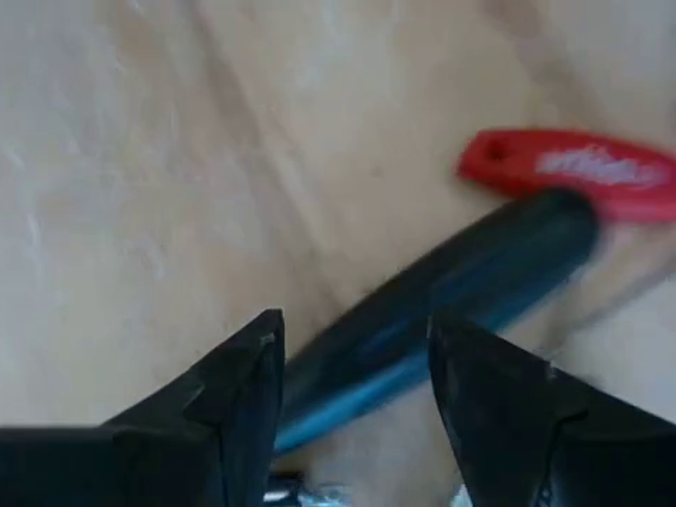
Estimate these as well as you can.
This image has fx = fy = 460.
Q1. From where this photo was taken, how far away is point (475, 51)?
A1. 16.3 centimetres

Q2. From where this photo was taken, how far away is point (78, 144)?
A2. 15.9 centimetres

Q3. From where this photo was taken, how far away is point (485, 254)?
A3. 12.6 centimetres

Q4. From where this photo was taken, how far away is point (655, 269)?
A4. 14.6 centimetres

